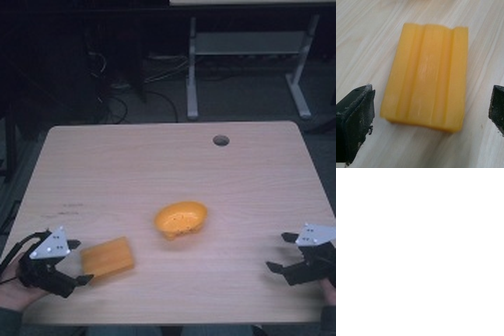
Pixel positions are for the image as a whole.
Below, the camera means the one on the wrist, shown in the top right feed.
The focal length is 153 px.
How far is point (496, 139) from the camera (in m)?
0.142
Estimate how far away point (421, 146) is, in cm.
14.4
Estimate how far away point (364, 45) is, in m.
0.199
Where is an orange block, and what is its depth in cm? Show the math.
Pixel: (427, 74)
Edge pixels: (391, 68), (465, 81)
Apparent size = √((465 - 391)² + (81 - 68)²) = 75 px
Actual size ≈ 6.9 cm
Depth = focal length · actual size / apparent size = 153 · 6.9 / 75 = 14.1 cm
